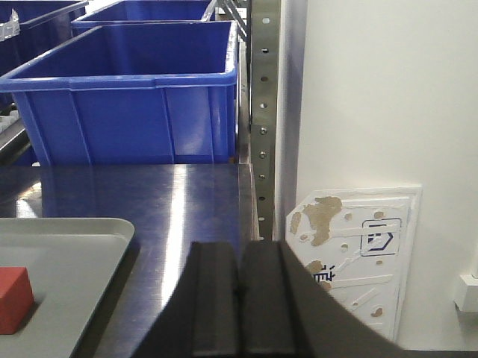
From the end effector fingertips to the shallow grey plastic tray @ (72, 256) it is 296 mm.
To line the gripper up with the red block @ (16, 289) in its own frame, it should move 161 mm left and 113 mm down.
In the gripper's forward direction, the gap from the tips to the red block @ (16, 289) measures 127 mm.
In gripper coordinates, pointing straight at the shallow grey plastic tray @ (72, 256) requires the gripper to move down.
